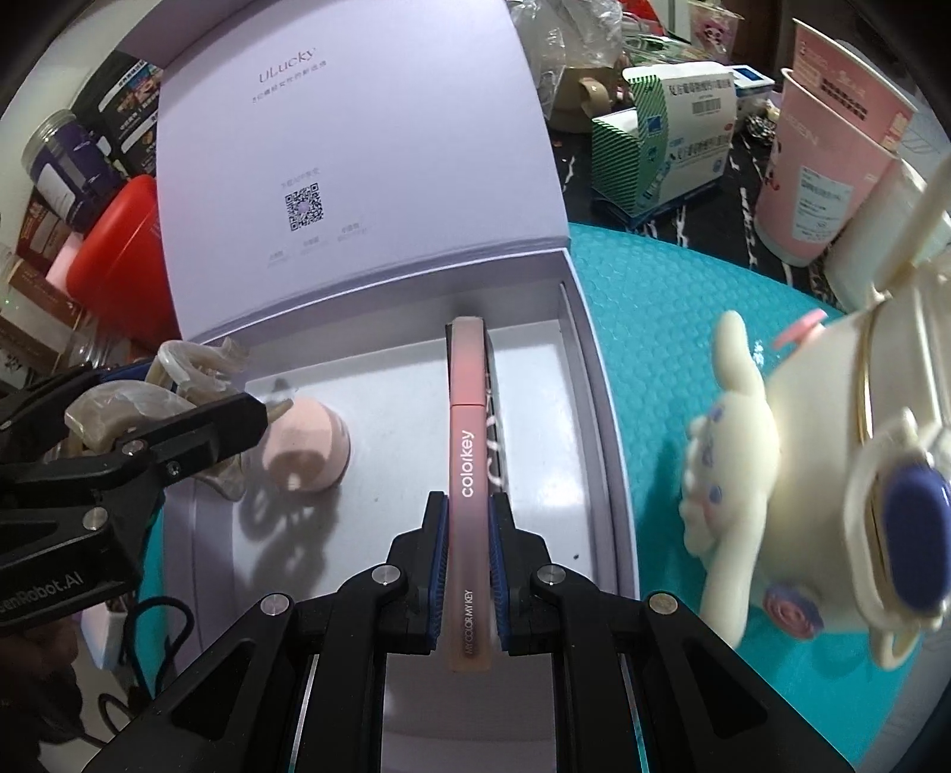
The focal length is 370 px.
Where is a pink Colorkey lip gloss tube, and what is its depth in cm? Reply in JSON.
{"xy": [467, 440], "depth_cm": 12.4}
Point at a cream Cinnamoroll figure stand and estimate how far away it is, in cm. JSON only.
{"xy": [772, 451], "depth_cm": 6.6}
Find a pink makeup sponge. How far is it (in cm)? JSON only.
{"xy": [309, 451], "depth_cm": 17.0}
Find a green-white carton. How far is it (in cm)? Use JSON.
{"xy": [665, 137], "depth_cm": 14.4}
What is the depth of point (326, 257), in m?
0.15
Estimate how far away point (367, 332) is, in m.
0.18
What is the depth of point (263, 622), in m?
0.06
